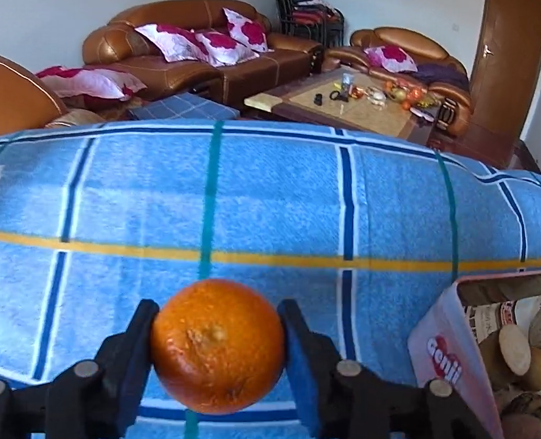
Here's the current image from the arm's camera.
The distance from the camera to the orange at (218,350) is 9cm.
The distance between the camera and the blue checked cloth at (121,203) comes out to 16cm.
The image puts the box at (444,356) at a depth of 12cm.
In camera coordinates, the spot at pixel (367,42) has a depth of 314cm.
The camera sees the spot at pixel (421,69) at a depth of 277cm.
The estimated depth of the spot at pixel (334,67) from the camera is 293cm.
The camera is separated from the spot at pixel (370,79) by 188cm.
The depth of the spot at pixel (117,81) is 107cm.
